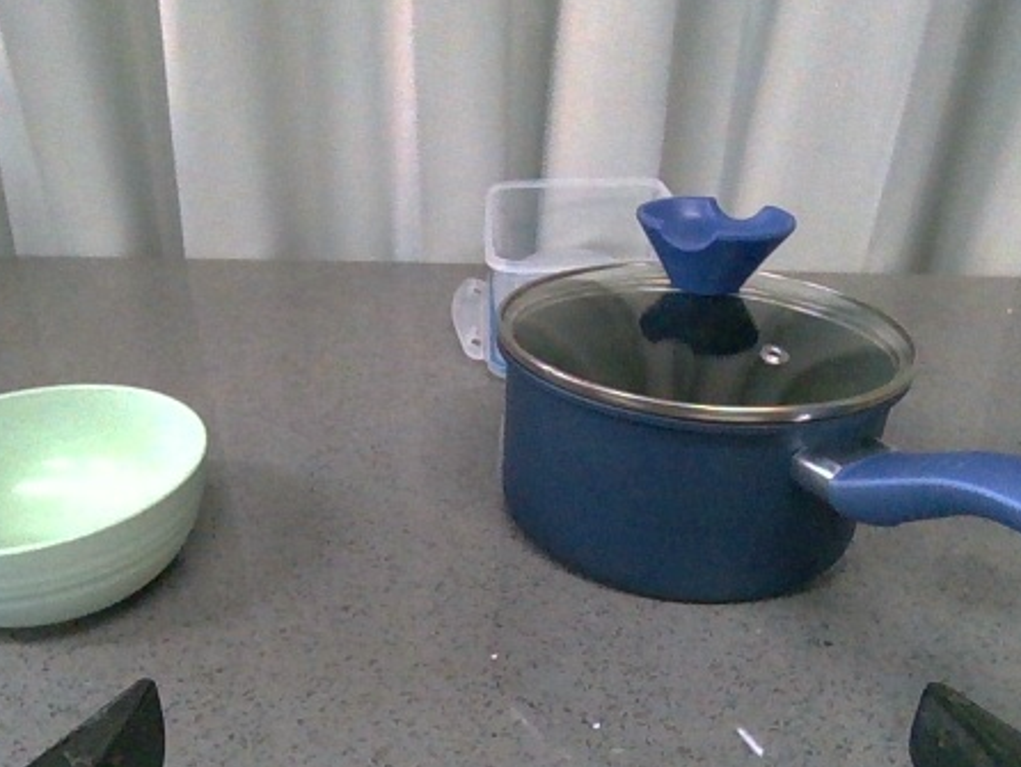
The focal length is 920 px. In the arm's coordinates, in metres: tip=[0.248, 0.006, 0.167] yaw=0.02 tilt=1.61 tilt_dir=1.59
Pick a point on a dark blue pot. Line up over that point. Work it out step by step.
Dark blue pot: at (697, 479)
Going straight down, the gripper lands: below the image
Offset right in the image: about 0.081 m
Offset up in the image: about 0.220 m
Image right, in the arm's axes = (cos(yaw), sin(yaw)) = (cos(0.02), sin(0.02)) = (1.000, 0.020)
Image up, in the arm's axes = (-sin(yaw), cos(yaw)) = (-0.020, 1.000)
Move = offset right * image right + offset up * image up = 0.081 * (1.000, 0.020) + 0.220 * (-0.020, 1.000) = (0.077, 0.222) m
New position = tip + move = (0.248, 0.006) + (0.077, 0.222) = (0.325, 0.228) m
Length of the move = sqrt(0.077^2 + 0.222^2) = 0.235 m
Already lined up (within 0.02 m)? 0.235 >= 0.02, so no
